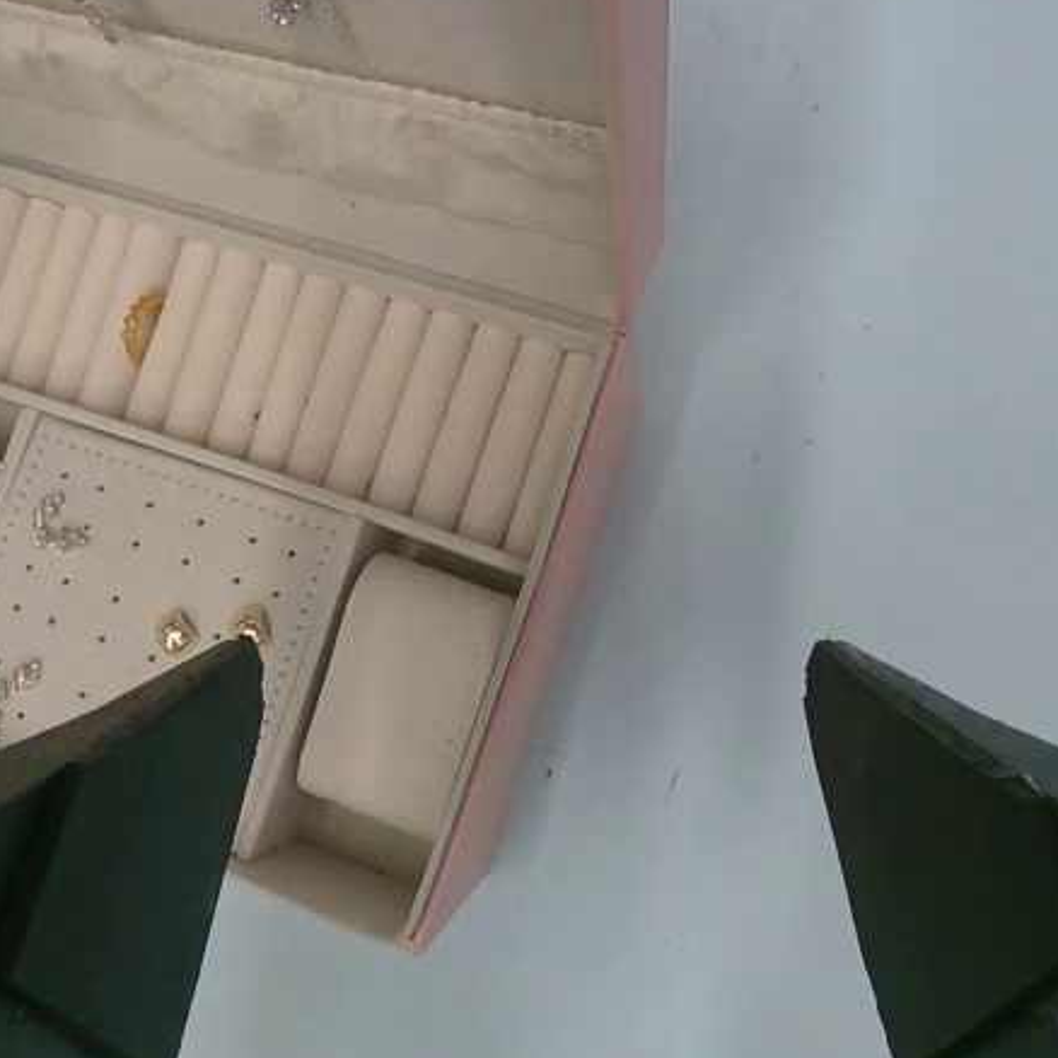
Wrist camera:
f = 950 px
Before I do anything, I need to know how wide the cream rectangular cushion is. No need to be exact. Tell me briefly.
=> I'd estimate 4 cm.
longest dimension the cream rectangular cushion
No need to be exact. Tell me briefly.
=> About 7 cm.
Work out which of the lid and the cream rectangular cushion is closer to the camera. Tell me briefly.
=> The lid is closer.
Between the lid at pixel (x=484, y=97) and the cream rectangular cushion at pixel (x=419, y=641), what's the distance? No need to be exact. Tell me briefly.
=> It comes to 13 cm.
